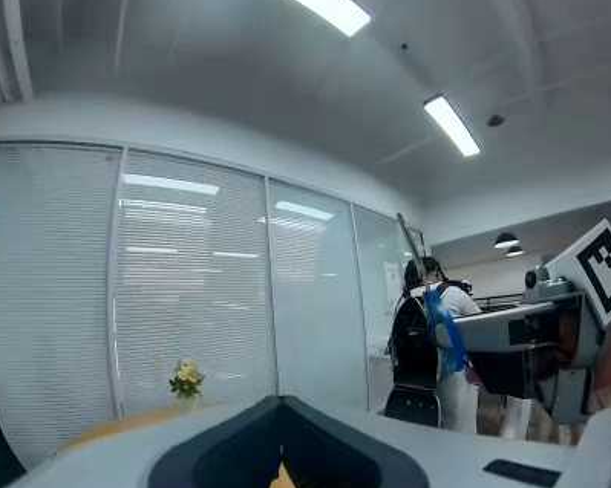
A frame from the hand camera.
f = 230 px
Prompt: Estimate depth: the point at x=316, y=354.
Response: Around 180 cm.

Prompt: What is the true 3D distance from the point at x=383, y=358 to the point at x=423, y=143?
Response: Around 294 cm, point to point.

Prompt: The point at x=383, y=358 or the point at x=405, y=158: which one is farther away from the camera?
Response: The point at x=405, y=158 is deeper.

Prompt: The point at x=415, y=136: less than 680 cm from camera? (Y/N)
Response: Y.

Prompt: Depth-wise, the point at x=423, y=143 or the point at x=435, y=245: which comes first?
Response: The point at x=423, y=143.

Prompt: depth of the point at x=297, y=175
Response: Its depth is about 227 cm.

